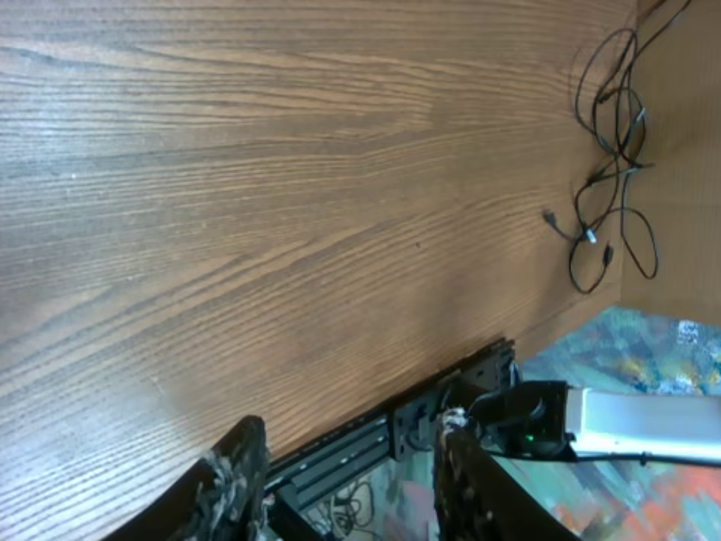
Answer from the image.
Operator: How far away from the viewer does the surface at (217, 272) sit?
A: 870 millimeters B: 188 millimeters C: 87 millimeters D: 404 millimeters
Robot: D
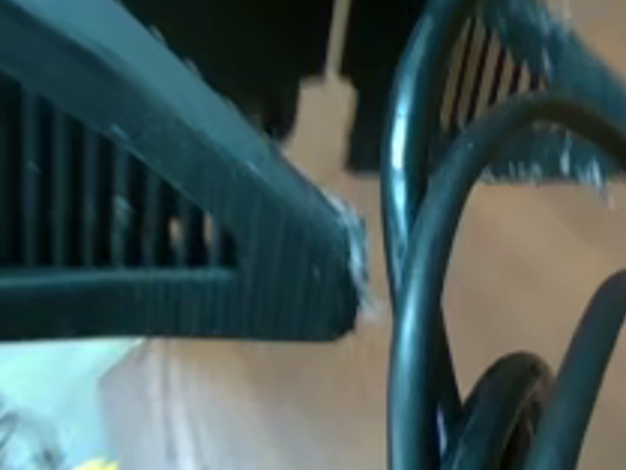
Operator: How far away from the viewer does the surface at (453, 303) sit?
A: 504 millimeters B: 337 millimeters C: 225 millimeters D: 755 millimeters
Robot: D
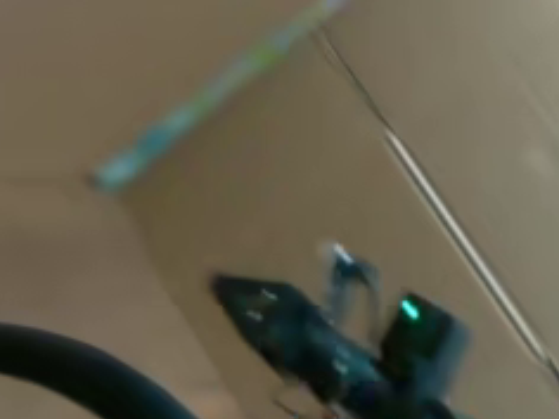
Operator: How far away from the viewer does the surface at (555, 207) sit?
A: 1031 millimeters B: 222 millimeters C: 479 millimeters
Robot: A
